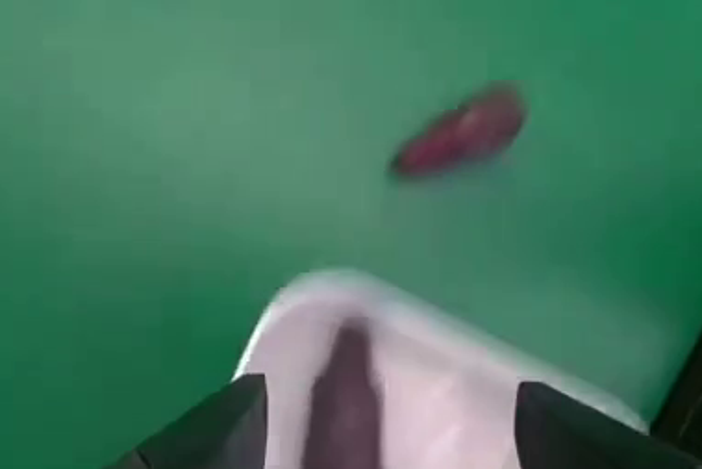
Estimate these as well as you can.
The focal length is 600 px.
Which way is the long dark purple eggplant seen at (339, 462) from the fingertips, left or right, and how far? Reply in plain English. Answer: The arm's lateral step to align the jaws with the long dark purple eggplant seen at (339, 462) is 1.2 cm left.
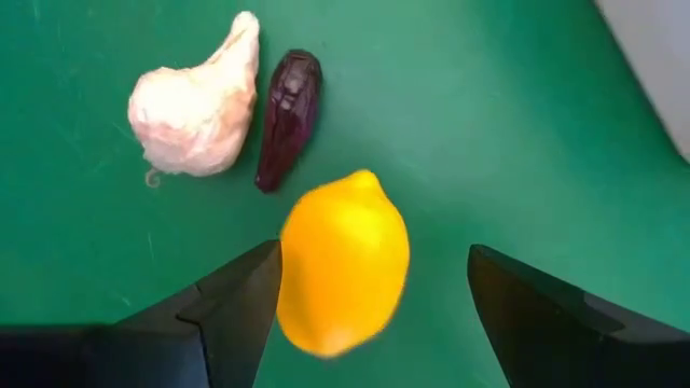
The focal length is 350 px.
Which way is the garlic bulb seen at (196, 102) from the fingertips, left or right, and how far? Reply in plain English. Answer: The arm's lateral step to align the jaws with the garlic bulb seen at (196, 102) is 6.3 cm left.
